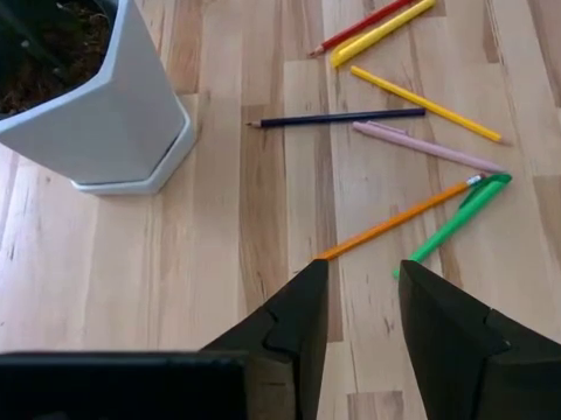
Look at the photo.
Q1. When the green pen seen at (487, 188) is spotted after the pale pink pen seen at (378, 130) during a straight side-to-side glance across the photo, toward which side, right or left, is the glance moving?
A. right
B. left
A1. A. right

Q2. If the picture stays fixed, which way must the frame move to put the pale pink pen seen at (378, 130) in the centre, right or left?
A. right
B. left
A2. A. right

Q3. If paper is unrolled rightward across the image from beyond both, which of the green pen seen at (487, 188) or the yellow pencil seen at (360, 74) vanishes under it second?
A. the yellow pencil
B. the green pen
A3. B. the green pen

